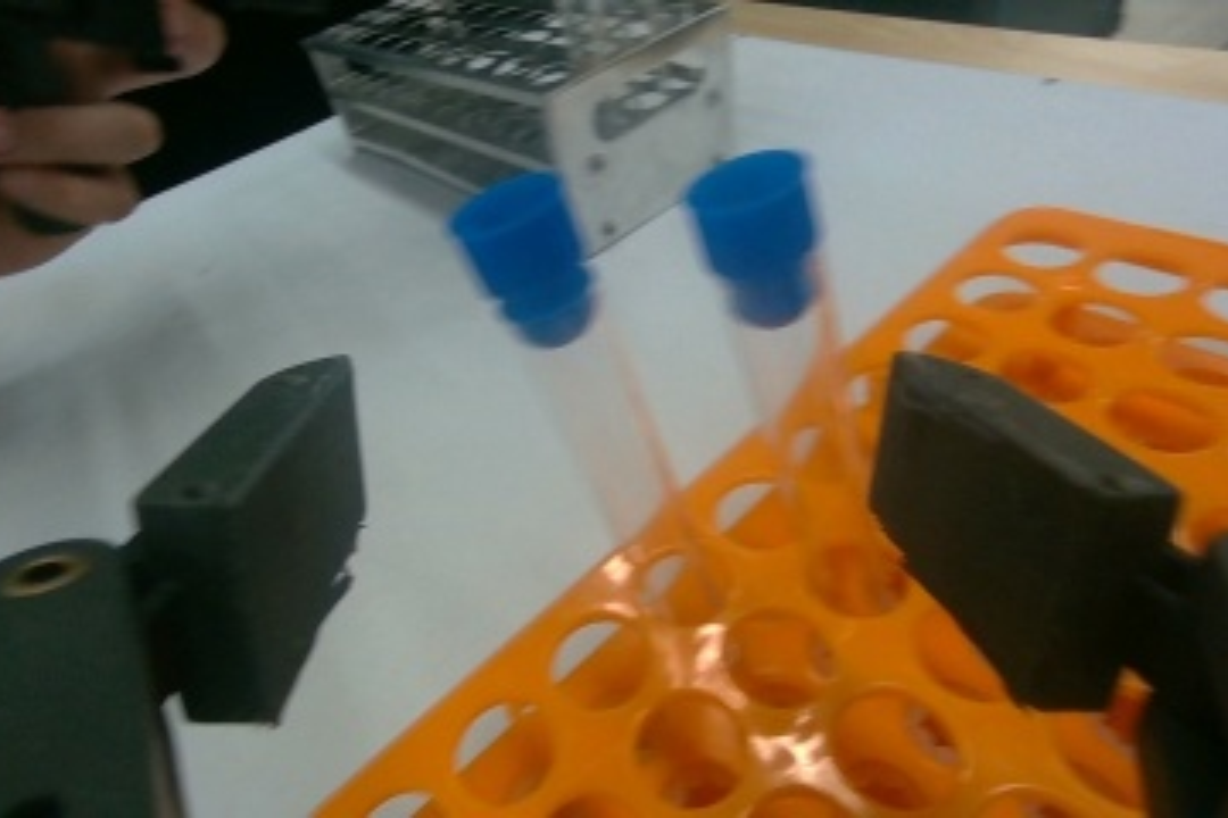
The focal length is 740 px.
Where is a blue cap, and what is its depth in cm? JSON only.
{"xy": [513, 226], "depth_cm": 9.0}
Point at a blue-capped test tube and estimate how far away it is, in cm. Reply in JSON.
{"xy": [748, 199], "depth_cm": 9.1}
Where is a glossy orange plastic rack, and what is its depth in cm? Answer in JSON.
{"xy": [779, 697], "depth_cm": 13.0}
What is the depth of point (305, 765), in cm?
18.7
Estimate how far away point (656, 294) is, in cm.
29.8
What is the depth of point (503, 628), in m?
0.20
